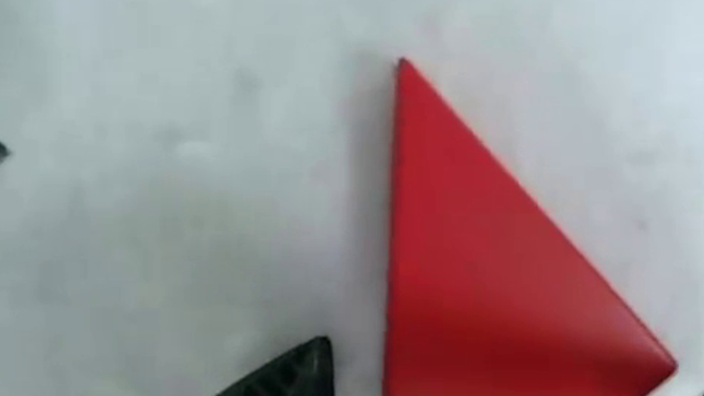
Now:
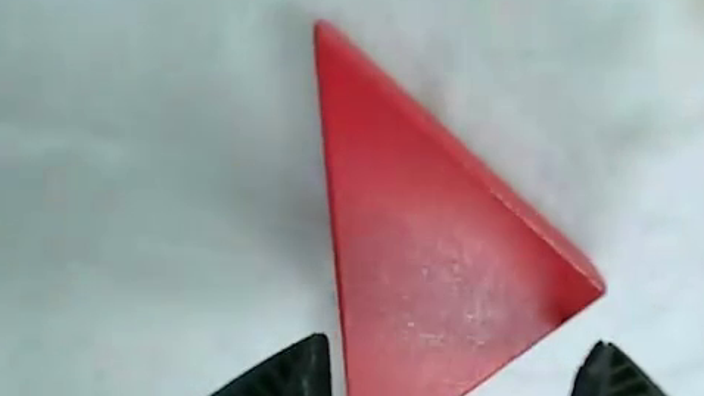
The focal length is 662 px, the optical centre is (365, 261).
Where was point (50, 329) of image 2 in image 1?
out of view
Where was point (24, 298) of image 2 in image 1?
out of view
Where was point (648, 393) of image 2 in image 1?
on the gripper
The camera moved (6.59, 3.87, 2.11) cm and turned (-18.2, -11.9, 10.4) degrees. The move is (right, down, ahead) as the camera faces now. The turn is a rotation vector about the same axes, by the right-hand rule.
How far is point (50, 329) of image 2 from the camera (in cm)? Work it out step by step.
Match in image 1: out of view, so can't triangulate
Estimated depth ≈ 16.0 cm
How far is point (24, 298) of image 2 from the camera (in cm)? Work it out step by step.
Match in image 1: out of view, so can't triangulate
Estimated depth ≈ 15.5 cm
